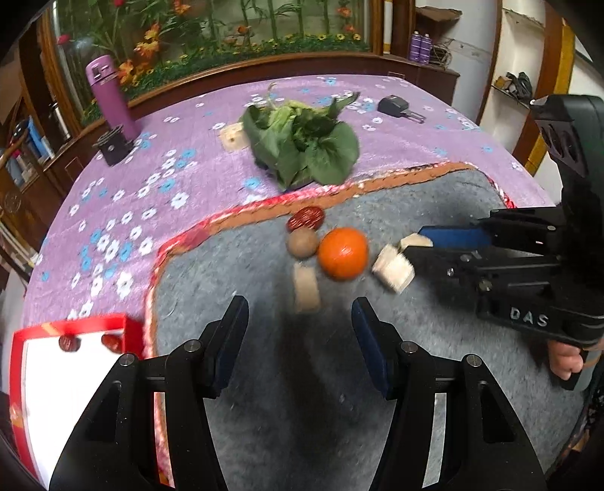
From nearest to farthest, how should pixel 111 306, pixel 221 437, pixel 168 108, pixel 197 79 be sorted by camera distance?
pixel 221 437, pixel 111 306, pixel 168 108, pixel 197 79

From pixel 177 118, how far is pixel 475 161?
577mm

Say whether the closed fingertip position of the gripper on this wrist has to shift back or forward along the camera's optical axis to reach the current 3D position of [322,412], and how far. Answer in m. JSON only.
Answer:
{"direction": "back", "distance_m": 0.020}

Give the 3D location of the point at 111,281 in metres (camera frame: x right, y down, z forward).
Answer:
(-0.188, 0.034, 0.176)

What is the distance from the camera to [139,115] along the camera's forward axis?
33.90 inches

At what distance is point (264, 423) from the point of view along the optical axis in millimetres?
106

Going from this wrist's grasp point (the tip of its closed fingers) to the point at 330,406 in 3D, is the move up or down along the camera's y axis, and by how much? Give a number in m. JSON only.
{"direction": "down", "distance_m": 0.058}

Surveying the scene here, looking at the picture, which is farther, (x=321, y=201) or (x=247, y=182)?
(x=247, y=182)

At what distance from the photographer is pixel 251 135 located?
0.180m

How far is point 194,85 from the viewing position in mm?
872

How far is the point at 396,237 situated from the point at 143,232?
252 mm

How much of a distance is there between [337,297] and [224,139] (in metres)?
0.244

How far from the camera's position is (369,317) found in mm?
97

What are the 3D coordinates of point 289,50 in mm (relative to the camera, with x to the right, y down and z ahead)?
(-51, -1053, 918)

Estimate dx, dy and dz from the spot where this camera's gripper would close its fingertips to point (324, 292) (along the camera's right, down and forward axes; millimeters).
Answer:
(18, -4, 27)

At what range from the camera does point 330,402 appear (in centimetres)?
11.3

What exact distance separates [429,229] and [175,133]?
1.420 feet

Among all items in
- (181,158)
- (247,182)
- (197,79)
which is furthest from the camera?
(197,79)

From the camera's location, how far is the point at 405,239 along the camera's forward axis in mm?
163

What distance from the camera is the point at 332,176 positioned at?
213 mm

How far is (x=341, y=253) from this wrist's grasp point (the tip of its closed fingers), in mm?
42

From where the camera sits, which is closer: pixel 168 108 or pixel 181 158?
pixel 181 158

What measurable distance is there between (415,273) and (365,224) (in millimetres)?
58

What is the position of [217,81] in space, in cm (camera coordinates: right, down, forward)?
(-41.2, -83.5, 90.4)

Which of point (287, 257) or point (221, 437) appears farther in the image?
point (287, 257)

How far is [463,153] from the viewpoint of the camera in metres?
0.270

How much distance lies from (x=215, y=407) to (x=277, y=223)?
5.66 inches
